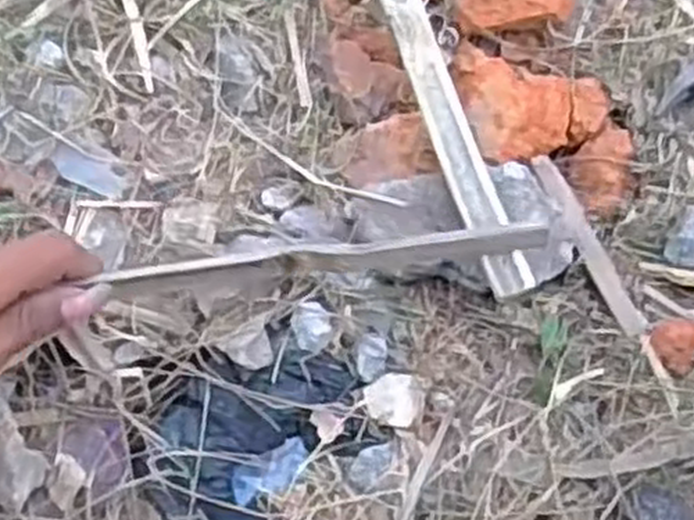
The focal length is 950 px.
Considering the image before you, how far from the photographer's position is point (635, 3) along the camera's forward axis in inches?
19.44

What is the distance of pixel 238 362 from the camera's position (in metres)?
0.424

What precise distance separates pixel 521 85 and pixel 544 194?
0.059 meters

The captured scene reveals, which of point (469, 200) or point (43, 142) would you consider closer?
point (469, 200)

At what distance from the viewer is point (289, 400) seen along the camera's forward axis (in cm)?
43.2

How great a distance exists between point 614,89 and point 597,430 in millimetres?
172

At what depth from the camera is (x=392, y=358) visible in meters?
0.453

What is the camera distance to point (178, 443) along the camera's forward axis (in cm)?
42.7

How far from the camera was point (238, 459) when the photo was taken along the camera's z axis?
42.4cm

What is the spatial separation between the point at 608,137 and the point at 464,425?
161 millimetres

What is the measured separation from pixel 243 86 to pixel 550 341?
19.8cm

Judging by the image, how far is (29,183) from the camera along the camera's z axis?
1.518 ft

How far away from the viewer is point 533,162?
0.467 meters

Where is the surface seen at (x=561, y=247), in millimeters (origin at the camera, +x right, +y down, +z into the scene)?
(99, -6, 437)

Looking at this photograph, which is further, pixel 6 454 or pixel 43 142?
pixel 43 142

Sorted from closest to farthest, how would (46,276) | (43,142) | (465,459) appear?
(46,276) → (465,459) → (43,142)

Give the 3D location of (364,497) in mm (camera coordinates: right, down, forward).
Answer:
(8, 107, 427)

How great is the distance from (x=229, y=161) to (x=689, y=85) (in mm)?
230

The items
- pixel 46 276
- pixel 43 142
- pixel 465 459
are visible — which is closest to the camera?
pixel 46 276

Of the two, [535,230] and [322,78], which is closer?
[535,230]

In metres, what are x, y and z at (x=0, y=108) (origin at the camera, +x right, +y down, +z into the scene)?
(-0.169, -0.074, 0.471)

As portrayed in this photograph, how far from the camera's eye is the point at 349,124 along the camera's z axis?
0.476m

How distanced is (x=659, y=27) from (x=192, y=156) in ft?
0.811
